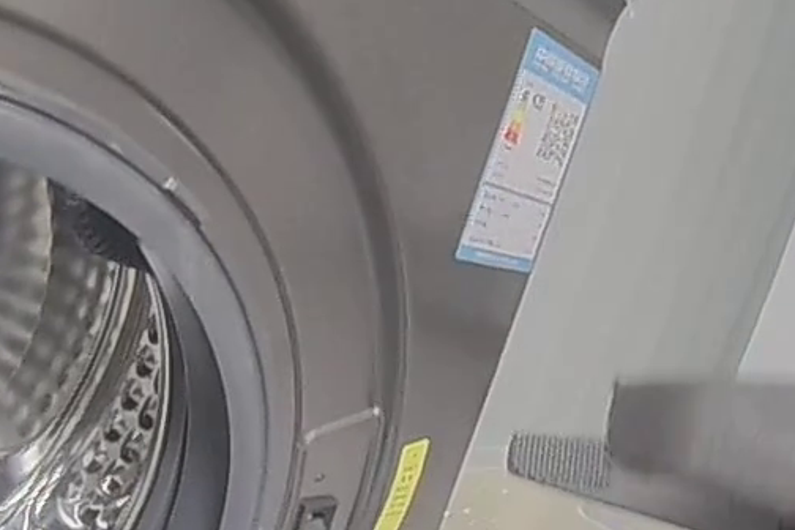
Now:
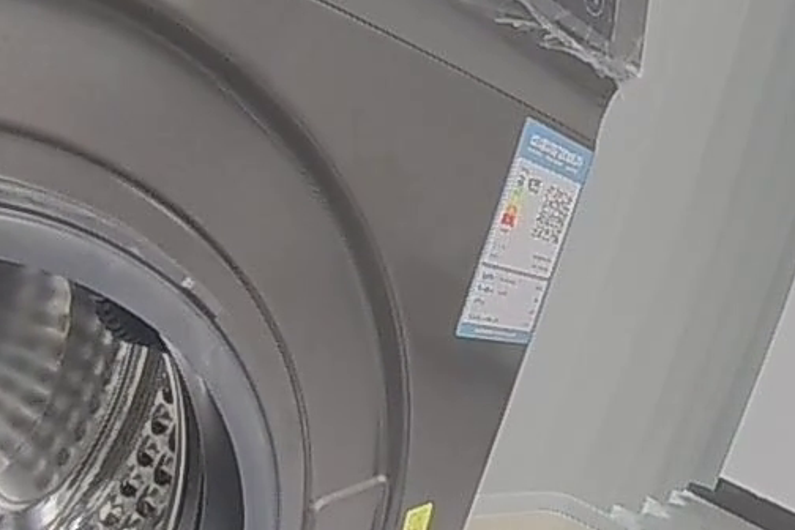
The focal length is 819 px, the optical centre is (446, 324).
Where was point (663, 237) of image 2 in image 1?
[658, 194]
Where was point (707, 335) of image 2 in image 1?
[701, 295]
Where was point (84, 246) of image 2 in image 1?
[59, 139]
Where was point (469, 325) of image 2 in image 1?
[469, 248]
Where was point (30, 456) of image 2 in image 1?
[12, 403]
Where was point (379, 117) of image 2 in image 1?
[378, 15]
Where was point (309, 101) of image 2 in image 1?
out of view
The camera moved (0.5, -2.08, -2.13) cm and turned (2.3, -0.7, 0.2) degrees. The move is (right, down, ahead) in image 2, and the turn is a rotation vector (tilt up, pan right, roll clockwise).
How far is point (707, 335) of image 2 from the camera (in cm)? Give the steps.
In image 1: (701, 295)
Lens distortion: small
Without the rotation = (701, 295) rotated by (-2.3, 0.7, -0.2) degrees = (712, 327)
Shift in y = 327 - 335 = -8 px, too small to triangulate
Depth by eye ~ 204.7 cm
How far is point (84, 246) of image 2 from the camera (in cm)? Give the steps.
In image 1: (59, 139)
Lens distortion: too large to triangulate
Depth by eye ~ 25.1 cm
